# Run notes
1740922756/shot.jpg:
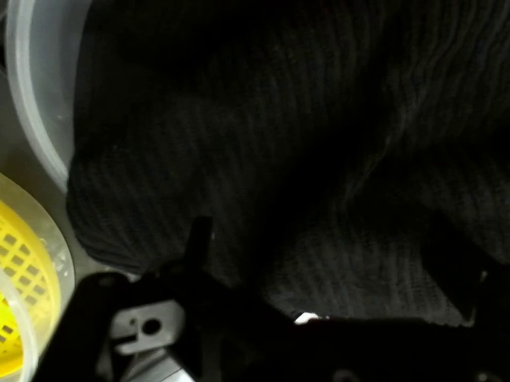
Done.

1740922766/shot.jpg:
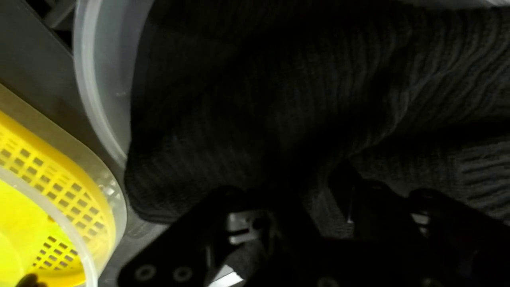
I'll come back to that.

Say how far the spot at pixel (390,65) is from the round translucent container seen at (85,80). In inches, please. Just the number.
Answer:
5.7
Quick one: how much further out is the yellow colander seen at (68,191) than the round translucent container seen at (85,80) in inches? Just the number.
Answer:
2.0
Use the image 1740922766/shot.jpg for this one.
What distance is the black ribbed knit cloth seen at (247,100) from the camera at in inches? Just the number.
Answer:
5.7
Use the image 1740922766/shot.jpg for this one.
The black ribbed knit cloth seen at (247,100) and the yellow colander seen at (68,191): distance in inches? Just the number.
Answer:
5.5
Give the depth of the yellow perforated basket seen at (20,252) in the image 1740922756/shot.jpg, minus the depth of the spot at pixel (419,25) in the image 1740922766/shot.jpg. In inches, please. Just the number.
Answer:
3.4
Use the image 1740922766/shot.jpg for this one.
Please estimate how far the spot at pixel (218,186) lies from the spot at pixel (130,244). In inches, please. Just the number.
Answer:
6.9
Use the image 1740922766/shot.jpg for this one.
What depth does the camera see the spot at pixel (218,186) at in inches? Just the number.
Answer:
6.2
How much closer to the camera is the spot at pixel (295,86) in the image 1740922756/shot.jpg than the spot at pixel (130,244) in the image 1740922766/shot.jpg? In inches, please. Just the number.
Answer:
5.1
